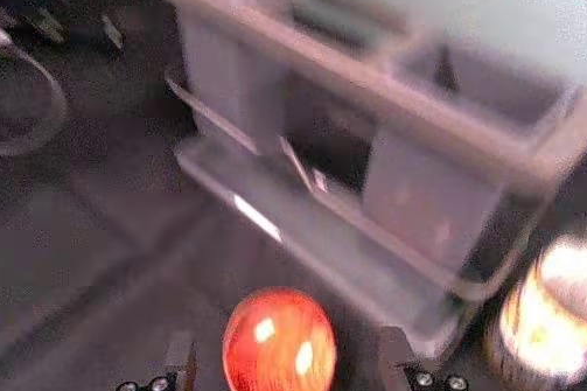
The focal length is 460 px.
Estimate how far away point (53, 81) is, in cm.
45.5
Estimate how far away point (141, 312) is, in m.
0.291
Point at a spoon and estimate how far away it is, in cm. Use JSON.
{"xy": [278, 340], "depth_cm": 25.2}
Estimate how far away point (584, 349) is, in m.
0.203
